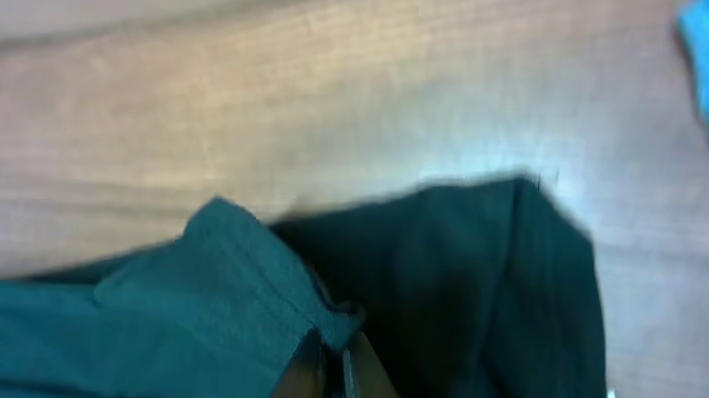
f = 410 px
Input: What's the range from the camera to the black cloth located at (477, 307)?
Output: 21.8 centimeters
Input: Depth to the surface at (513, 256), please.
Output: 22.1 centimeters
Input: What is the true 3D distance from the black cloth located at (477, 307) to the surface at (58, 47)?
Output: 45.1 centimeters
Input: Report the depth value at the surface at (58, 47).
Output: 39.4 centimeters
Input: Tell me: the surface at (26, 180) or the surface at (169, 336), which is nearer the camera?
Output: The surface at (169, 336)
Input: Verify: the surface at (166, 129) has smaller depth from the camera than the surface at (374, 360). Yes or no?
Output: No
